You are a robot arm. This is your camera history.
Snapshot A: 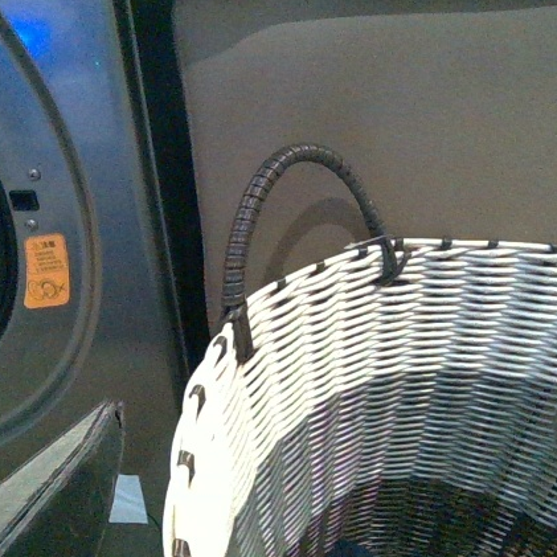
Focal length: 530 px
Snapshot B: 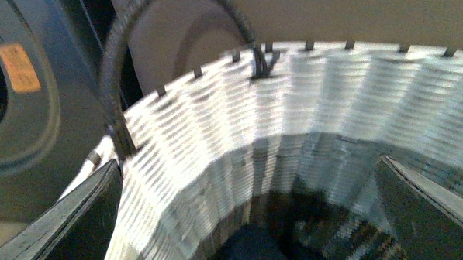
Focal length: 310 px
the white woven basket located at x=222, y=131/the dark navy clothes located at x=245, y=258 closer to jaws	white woven basket
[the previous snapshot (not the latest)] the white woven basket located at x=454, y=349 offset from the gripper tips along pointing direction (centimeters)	26.3
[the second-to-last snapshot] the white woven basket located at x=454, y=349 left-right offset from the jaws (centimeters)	12.8 right
